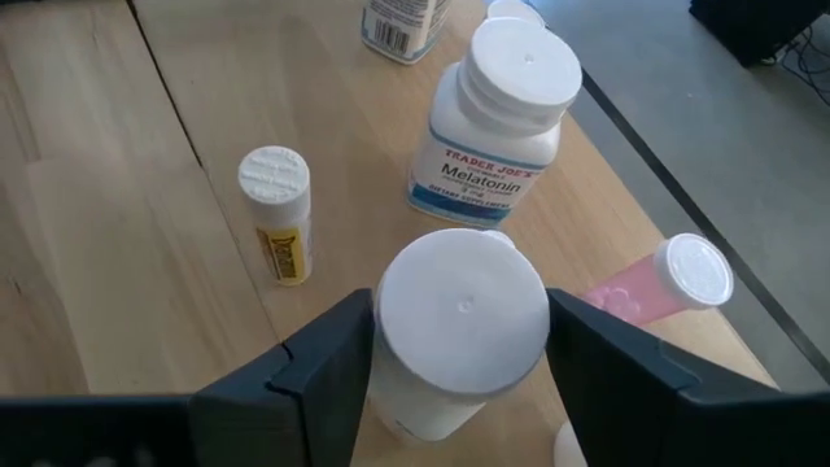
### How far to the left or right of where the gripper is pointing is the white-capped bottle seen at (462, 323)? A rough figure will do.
2 mm to the left.

